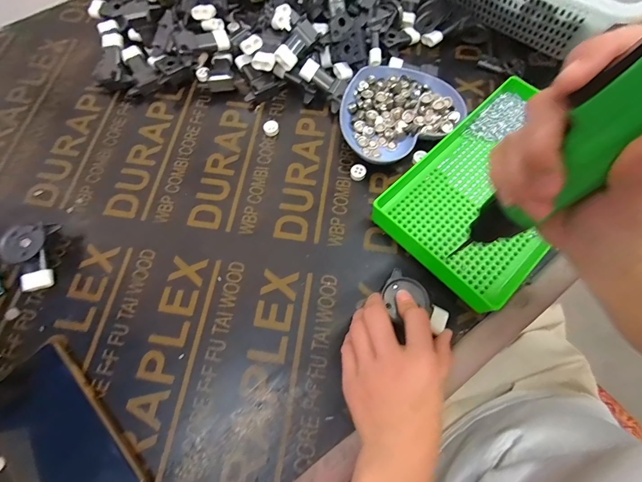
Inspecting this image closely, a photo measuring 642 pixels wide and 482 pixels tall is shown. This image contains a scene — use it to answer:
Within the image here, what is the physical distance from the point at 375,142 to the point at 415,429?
0.976ft

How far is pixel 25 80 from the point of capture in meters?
0.436

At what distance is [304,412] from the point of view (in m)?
0.284

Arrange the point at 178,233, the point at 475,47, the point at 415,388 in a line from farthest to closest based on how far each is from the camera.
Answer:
the point at 475,47, the point at 178,233, the point at 415,388

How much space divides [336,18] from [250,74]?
12.7 centimetres

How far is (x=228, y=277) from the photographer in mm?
332

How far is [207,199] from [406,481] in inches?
12.53

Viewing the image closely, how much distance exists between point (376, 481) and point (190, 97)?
18.05 inches

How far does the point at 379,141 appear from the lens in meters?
0.385

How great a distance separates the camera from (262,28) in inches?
15.94

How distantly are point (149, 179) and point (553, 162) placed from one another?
0.387 meters

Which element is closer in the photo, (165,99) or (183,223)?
(183,223)

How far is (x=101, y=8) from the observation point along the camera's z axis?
46.3 cm

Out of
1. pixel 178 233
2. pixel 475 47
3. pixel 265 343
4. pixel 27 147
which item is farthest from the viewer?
pixel 475 47

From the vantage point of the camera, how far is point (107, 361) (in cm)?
30.2

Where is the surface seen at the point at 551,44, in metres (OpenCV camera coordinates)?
(0.298, -0.253, 0.413)

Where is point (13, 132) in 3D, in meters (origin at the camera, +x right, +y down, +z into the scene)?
(-0.390, -0.137, 0.405)

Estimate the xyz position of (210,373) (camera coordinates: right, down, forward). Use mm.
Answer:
(-103, 123, 297)

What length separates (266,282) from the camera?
0.329 metres

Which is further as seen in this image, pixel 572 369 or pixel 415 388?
pixel 572 369

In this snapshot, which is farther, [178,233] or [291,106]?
[291,106]

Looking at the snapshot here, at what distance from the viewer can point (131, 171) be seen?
1.255 feet

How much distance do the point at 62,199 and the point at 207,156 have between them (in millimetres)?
170
